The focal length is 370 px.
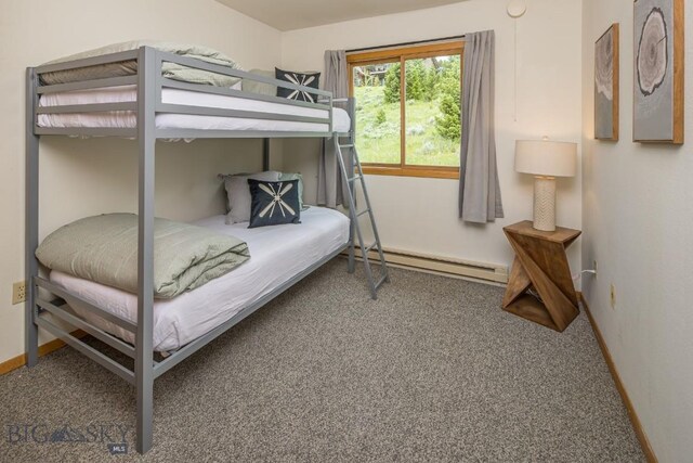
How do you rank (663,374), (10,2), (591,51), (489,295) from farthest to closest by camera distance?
(489,295), (591,51), (10,2), (663,374)

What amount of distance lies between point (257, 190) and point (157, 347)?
5.22ft

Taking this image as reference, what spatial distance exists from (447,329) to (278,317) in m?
1.13

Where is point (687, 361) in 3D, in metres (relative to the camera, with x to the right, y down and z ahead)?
(1.01, 0.38, 1.10)

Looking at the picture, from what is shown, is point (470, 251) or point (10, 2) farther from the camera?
point (470, 251)

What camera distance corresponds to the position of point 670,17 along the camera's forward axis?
1.17 metres

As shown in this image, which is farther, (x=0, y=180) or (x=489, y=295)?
(x=489, y=295)

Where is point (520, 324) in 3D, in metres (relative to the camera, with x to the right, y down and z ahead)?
(1.15, 0.61, 2.46)

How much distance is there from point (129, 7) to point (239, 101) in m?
1.23

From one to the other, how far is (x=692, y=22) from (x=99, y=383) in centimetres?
267

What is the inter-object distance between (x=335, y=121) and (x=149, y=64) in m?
1.74

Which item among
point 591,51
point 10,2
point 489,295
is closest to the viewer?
point 10,2

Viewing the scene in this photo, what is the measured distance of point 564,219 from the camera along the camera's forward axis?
287 cm

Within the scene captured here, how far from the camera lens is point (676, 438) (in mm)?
1168

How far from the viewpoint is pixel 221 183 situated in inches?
126

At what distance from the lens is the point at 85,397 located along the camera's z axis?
5.63 ft

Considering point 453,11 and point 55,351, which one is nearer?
point 55,351

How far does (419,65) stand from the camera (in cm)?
336

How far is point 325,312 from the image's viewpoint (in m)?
2.65

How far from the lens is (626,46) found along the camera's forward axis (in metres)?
1.74

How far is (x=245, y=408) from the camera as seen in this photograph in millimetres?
1668

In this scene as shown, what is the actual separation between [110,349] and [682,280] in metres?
2.62

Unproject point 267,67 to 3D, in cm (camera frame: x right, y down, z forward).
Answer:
(-77, -160, 366)
